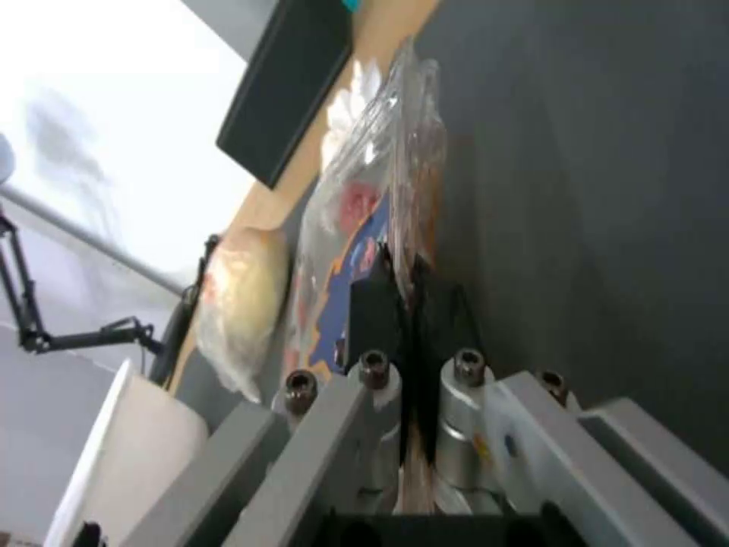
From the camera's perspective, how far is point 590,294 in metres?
0.127

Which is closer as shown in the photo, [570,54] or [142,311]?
[570,54]

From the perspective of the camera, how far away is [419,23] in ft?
1.079

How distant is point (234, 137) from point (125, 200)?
453 millimetres

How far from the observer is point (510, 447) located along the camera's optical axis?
0.255 ft

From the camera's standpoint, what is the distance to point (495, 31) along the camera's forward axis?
0.746 feet

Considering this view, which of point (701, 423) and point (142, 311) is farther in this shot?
point (142, 311)

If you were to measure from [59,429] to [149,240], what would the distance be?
0.508m

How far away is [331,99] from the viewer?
47.5 cm

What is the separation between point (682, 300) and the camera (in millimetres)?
106

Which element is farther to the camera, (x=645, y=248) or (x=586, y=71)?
(x=586, y=71)

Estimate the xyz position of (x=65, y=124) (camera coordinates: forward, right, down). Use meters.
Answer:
(0.703, -0.573, -0.215)

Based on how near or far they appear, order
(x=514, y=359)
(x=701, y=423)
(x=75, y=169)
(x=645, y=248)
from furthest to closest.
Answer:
(x=75, y=169) → (x=514, y=359) → (x=645, y=248) → (x=701, y=423)

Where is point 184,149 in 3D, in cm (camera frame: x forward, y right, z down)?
(72.2, -35.4, -18.3)

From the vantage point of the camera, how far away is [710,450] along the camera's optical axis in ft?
0.299

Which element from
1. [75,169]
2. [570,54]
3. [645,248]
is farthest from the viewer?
[75,169]

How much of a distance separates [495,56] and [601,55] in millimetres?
70

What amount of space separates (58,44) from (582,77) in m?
0.790

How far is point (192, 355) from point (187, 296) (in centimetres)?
25.5

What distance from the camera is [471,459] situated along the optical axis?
91mm

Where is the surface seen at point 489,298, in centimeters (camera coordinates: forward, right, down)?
(16.1, 5.4, 0.8)

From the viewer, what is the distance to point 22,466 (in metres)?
0.913

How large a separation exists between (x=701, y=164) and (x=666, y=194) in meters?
0.010
